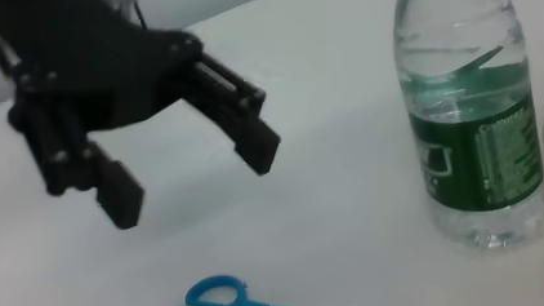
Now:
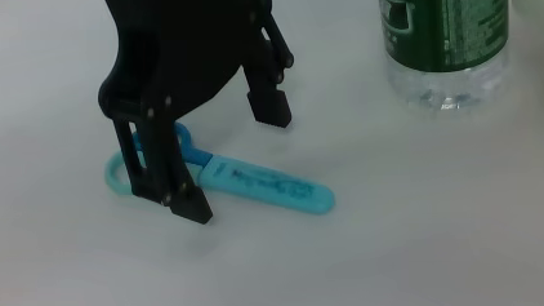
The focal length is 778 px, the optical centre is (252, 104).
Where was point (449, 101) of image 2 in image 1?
[494, 239]
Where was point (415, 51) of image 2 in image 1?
[456, 191]
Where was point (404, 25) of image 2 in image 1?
[443, 168]
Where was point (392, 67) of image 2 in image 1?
[436, 209]
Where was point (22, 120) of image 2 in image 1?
[81, 286]
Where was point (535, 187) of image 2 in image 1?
out of view
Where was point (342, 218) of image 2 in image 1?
out of view
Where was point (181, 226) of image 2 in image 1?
out of view
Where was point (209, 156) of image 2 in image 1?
out of view
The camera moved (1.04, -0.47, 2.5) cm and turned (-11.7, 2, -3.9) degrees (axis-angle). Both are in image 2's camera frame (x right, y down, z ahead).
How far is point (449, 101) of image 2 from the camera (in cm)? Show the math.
Same point in image 1: (494, 239)
Lens distortion: small
Without the rotation = (494, 239) rotated by (11.7, -2, 3.9) degrees = (457, 93)
Disparity in x = 457 - 449 = 8 px, too small to triangulate
Depth by eye ≈ 37.8 cm
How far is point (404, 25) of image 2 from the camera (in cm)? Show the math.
Same point in image 1: (443, 168)
Lens distortion: small
Without the rotation = (443, 168) rotated by (11.7, -2, 3.9) degrees = (415, 21)
Disparity in x = 415 - 404 = 11 px
Pixels from centre = 415 - 252 = 163 px
Depth = (focal length × move right - pixels from centre × move ahead) / disparity = (778 × 1.04 - 163 × 2.5) / 11 = (809.12 - 407.5) / 11 = 401.62 / 11 = 36.5 cm
